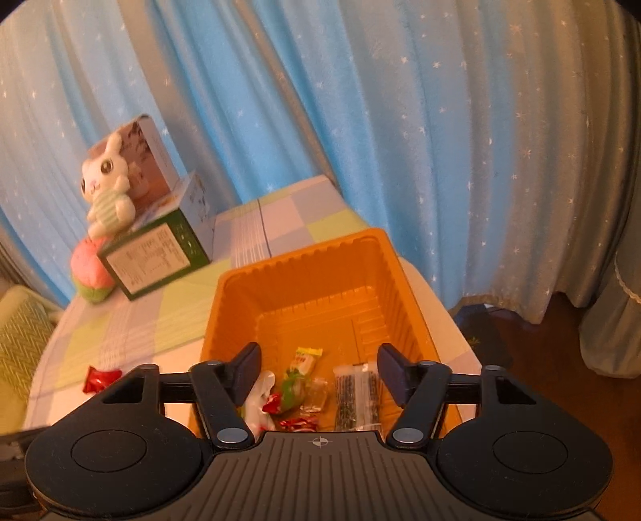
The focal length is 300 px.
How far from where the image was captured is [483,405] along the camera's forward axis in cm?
6.4

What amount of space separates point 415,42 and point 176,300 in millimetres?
746

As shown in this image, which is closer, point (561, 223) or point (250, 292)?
point (250, 292)

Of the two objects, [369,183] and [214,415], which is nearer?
[214,415]

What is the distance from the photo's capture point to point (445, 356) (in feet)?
0.886

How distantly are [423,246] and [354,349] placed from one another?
0.643 m

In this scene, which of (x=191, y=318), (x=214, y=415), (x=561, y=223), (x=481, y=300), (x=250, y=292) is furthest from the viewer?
(x=481, y=300)

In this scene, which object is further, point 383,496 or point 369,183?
point 369,183

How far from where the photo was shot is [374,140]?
0.717 m

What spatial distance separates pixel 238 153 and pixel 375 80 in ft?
1.312

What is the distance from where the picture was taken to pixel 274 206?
2.100 feet

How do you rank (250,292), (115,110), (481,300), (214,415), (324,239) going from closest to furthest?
(214,415) < (250,292) < (324,239) < (115,110) < (481,300)

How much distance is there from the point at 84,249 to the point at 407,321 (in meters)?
0.686

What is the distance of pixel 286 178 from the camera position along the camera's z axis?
0.792 m

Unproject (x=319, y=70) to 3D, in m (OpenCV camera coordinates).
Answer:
(-0.001, -0.481, 0.578)

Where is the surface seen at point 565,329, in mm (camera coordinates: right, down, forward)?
(1023, 216, 926)

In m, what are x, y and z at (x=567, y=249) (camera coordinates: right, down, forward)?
(0.847, -0.096, 0.769)

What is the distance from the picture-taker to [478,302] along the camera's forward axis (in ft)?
3.650

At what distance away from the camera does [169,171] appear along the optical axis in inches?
22.84

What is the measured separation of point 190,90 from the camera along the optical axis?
0.571 metres

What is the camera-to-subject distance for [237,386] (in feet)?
0.301

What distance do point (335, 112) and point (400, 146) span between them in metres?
0.183

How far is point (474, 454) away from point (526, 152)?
0.919 m
